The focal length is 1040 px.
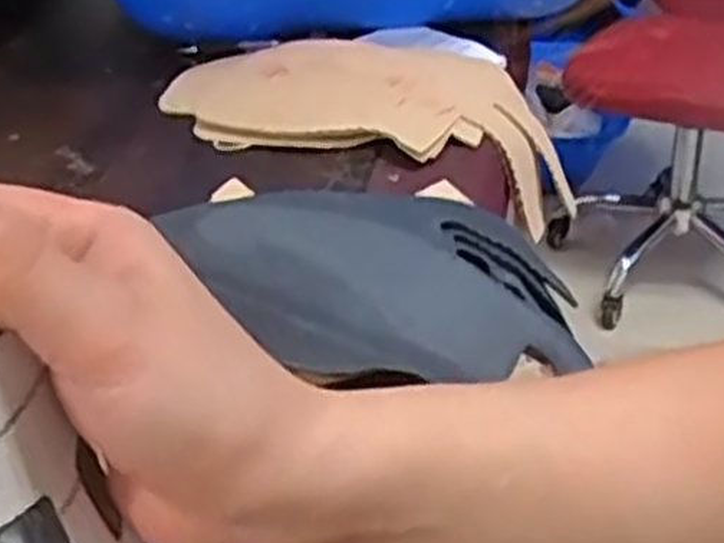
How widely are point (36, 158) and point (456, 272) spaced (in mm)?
351

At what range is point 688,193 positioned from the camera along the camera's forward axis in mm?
1750

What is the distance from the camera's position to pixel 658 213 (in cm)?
178.2

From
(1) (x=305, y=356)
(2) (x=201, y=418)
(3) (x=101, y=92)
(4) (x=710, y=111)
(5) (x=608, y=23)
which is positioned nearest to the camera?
(2) (x=201, y=418)

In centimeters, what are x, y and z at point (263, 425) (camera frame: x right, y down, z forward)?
(-2.4, 3.7, 25.4)

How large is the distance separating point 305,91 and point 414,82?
0.085m

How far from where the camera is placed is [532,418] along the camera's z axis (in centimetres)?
30.3

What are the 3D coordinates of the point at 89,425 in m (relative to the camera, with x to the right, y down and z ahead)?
(-0.062, 0.035, 0.244)

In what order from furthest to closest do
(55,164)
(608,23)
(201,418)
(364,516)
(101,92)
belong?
(608,23)
(101,92)
(55,164)
(364,516)
(201,418)

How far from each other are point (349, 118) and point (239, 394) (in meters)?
0.536

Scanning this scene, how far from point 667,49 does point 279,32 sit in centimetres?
94.8

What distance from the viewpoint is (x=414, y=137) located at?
0.758m

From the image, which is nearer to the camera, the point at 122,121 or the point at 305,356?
the point at 305,356

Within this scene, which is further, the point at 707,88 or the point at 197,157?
the point at 707,88

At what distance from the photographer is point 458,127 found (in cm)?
77.0

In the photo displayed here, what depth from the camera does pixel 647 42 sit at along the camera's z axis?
1693 millimetres

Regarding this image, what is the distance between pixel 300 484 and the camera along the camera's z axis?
0.852 feet

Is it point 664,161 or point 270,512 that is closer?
point 270,512

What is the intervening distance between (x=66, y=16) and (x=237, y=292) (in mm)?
616

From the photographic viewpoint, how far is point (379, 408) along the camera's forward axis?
0.932 ft

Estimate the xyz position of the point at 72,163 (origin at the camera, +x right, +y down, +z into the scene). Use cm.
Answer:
(-21.0, -7.9, 75.9)

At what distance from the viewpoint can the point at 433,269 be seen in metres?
0.583
